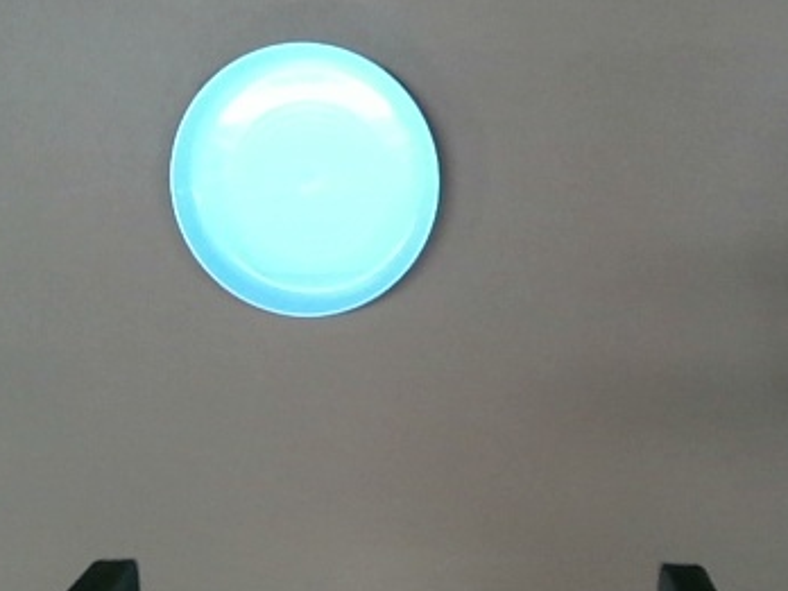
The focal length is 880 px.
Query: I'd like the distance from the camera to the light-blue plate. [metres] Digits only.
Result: 0.605
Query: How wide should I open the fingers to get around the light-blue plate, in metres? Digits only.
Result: 0.186
